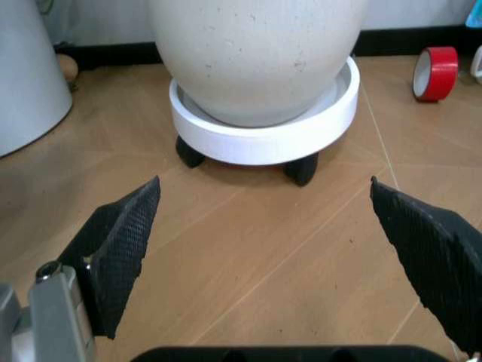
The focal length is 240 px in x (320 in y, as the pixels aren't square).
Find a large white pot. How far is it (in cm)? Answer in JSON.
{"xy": [253, 60], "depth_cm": 33.1}
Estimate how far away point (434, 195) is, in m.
0.421
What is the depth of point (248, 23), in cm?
30.7
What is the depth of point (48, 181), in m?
0.551
